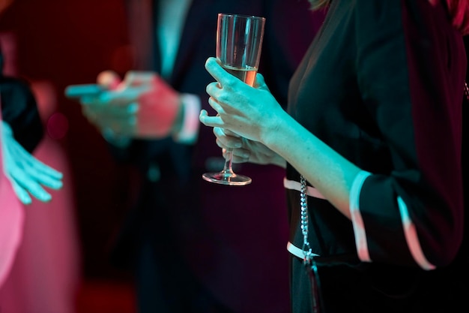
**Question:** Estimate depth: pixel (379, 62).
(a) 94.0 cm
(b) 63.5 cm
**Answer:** a

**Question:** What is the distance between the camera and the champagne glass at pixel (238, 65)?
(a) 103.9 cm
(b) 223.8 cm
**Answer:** a

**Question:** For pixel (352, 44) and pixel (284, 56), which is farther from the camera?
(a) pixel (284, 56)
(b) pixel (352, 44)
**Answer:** a

